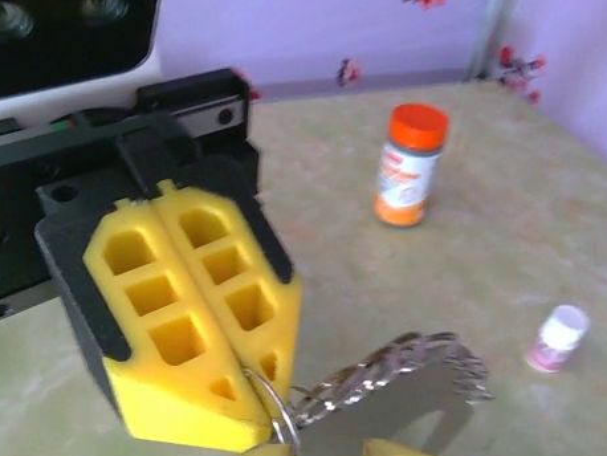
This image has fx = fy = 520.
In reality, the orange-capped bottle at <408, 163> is 5.0 centimeters wide.
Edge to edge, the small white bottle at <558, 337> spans 2.9 centimeters.
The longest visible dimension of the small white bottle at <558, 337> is 5.9 centimeters.
